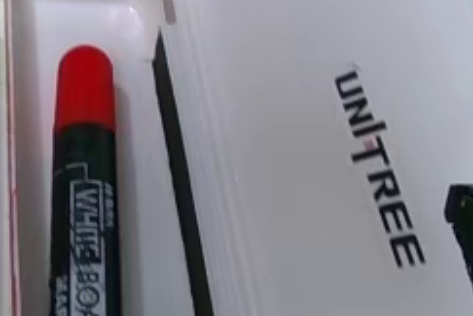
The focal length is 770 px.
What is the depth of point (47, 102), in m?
0.233
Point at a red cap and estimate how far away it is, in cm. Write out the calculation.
Location: (86, 71)
Edge pixels: (57, 87), (113, 87)
Size in pixels = 113 - 57 = 56 px
True size ≈ 1.6 cm
Distance = focal length * true size / size in pixels = 770 * 1.6 / 56 = 22.0 cm
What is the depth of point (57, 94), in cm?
22.5
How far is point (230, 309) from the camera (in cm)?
19.3
